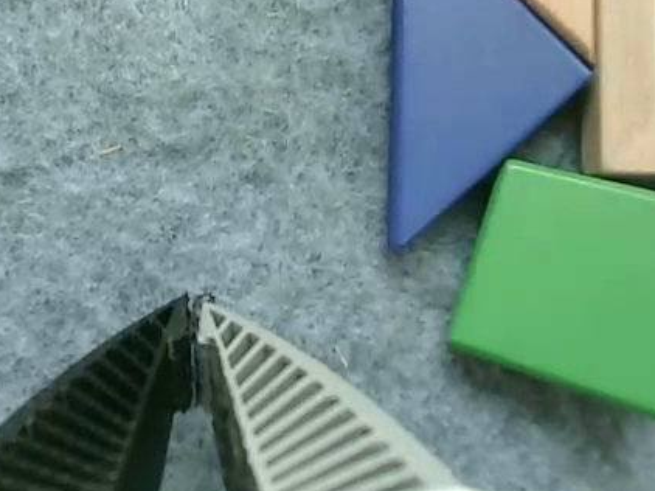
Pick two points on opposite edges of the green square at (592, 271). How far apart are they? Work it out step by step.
Physical size ≈ 3.4 cm
Opposite edges: (559, 381), (619, 183)
Size in pixels = √((619 − 559)² + (381 − 183)²) = 207 px
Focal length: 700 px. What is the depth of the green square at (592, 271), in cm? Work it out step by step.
Distance = focal length × physical size / size in pixels = 700 × 3.4 / 207 = 11.5 cm
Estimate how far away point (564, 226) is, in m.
0.12
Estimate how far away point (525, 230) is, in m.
0.12
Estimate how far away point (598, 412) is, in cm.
12.5
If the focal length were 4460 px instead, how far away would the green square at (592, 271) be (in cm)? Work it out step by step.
Distance = focal length × physical size / size in pixels = 4460 × 3.4 / 207 = 73.3 cm
